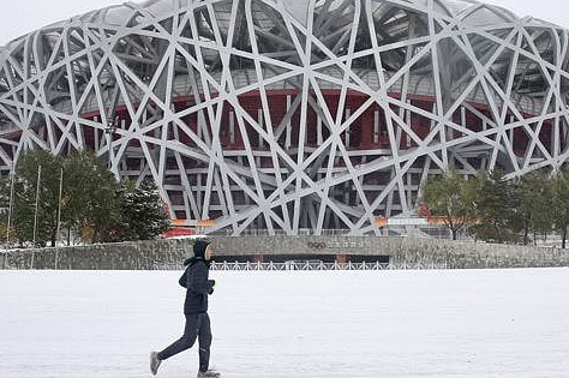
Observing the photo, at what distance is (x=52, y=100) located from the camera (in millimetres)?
57650

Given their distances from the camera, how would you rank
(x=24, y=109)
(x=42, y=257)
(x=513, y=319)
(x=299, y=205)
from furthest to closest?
(x=24, y=109)
(x=299, y=205)
(x=42, y=257)
(x=513, y=319)

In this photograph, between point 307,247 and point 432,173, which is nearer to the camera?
point 307,247

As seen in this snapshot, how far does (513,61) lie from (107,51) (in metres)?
28.4

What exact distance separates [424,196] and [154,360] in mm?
38717

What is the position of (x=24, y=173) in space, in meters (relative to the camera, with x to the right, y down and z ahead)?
(-13.12, -0.80, 37.07)

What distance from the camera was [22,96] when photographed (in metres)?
57.4

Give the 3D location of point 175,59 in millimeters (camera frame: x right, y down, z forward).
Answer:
(-7784, -9305, 51773)

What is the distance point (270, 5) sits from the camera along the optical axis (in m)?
48.5

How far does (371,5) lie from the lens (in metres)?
50.0

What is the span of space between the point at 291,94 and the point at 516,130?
18.5 meters

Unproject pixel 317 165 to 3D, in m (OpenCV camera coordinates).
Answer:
(2.27, -1.65, 49.36)

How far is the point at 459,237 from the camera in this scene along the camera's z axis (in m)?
44.7

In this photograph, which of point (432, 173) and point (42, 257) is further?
point (432, 173)

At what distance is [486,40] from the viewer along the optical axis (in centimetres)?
5100

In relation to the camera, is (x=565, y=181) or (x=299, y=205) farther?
(x=299, y=205)

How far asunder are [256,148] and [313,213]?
6.75 metres

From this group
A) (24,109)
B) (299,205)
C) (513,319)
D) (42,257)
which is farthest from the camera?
(24,109)

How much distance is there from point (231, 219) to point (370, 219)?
365 inches

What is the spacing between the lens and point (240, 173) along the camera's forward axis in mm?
49274

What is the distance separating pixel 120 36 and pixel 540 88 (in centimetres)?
3338

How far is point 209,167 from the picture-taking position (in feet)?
161

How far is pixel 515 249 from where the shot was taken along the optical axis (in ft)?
104
